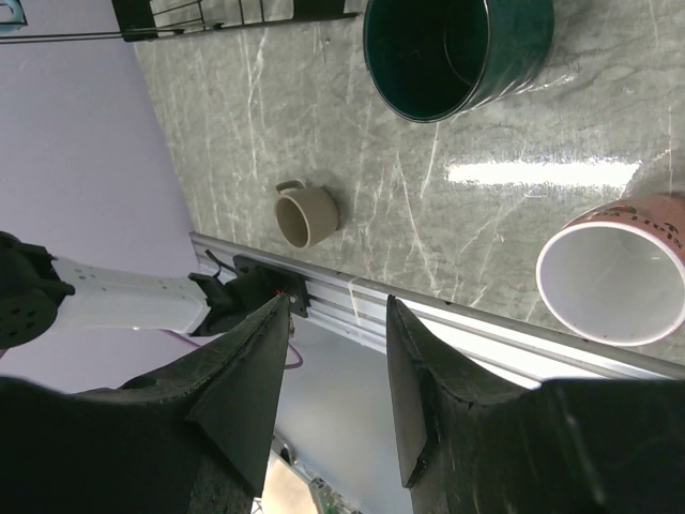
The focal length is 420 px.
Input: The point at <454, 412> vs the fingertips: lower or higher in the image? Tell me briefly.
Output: The point at <454, 412> is lower in the image.
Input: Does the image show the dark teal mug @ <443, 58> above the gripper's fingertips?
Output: Yes.
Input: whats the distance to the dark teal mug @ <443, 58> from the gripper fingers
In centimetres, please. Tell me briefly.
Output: The distance from the fingertips to the dark teal mug @ <443, 58> is 23.4 centimetres.
